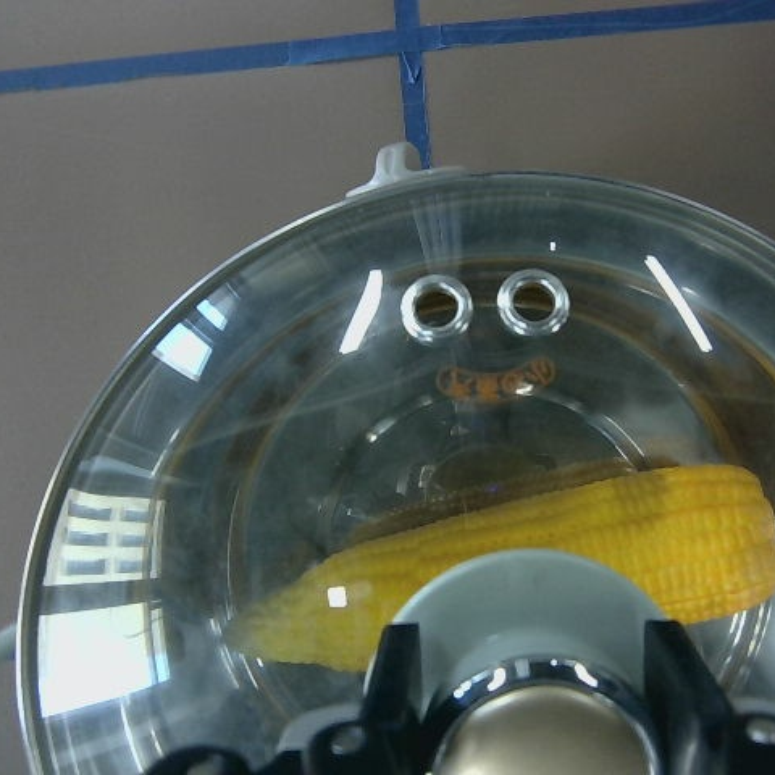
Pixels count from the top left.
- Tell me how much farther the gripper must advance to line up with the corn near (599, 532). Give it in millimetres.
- I'd say 71 millimetres.
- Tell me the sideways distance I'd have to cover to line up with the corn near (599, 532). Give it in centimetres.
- For the corn near (599, 532): 2.6 centimetres to the right.
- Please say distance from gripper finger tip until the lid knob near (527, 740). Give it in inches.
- 1.3 inches in a straight line.
